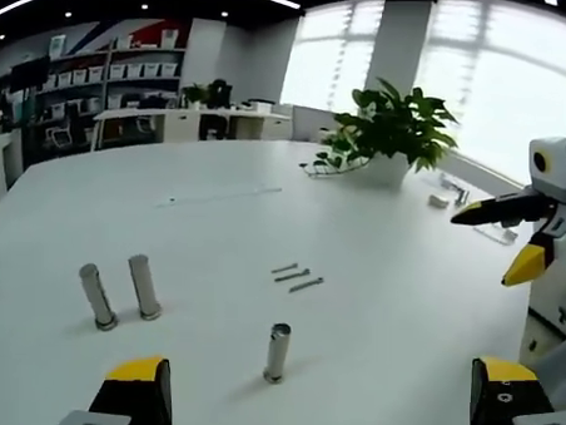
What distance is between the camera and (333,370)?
206mm

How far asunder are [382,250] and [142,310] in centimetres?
37.9

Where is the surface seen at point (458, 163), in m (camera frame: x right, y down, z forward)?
(1.557, -0.492, 1.981)

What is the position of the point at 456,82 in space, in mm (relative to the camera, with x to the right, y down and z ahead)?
(1616, -1350, 1953)

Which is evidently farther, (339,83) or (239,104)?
(239,104)

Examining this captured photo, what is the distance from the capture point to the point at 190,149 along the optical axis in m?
0.890

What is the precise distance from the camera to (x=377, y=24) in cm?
261.7

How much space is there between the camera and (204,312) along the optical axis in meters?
0.252

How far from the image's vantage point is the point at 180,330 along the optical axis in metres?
0.224

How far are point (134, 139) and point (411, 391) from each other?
508.0 cm

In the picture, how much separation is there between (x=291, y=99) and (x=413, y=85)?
7.309 ft

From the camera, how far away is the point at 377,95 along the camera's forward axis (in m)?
0.771

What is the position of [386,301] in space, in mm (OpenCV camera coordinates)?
(131, 113, 306)

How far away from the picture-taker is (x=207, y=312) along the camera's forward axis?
0.829ft

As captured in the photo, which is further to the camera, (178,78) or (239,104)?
(178,78)

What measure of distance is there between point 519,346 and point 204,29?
247.12 inches

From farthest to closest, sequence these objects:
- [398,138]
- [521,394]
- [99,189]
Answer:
[398,138], [99,189], [521,394]

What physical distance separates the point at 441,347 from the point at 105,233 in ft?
1.616

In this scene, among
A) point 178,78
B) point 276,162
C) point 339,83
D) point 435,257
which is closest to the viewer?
point 435,257

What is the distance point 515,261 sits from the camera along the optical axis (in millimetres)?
156

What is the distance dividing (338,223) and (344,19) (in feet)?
12.794

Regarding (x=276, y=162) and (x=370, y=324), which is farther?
(x=276, y=162)

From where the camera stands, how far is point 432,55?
2.094 metres
